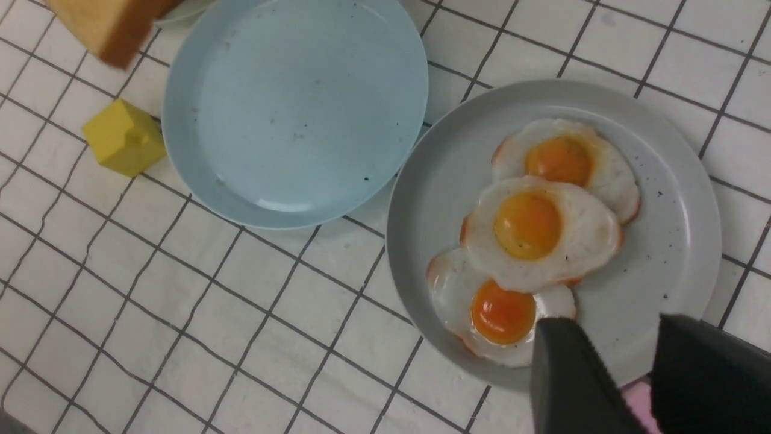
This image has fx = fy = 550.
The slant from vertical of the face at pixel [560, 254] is 85°.
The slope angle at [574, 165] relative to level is 6°.
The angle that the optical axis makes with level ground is 71°.
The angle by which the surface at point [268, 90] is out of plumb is 89°.
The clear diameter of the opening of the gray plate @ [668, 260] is 17 cm.
